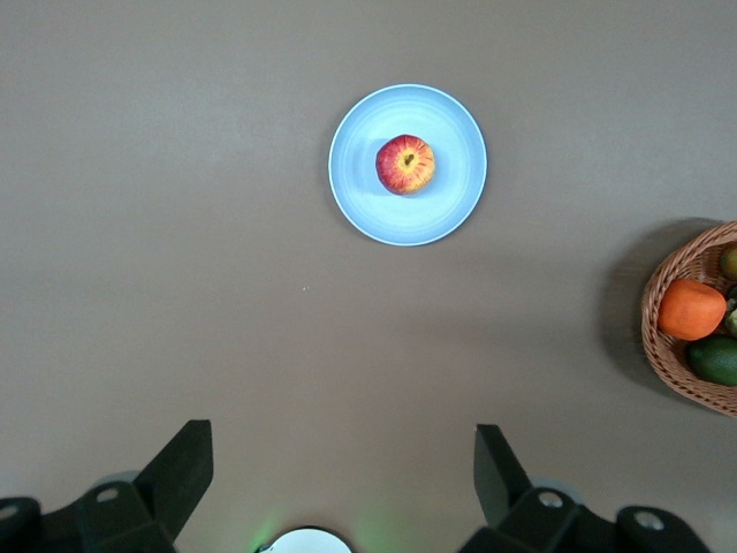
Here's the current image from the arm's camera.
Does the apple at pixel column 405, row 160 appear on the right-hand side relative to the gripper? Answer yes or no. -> yes
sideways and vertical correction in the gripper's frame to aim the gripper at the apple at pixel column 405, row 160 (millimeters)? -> 48 right, 170 up
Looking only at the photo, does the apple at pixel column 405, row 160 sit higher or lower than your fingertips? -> higher
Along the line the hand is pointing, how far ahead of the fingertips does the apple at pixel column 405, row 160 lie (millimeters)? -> 365
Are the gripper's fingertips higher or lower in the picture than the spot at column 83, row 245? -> lower
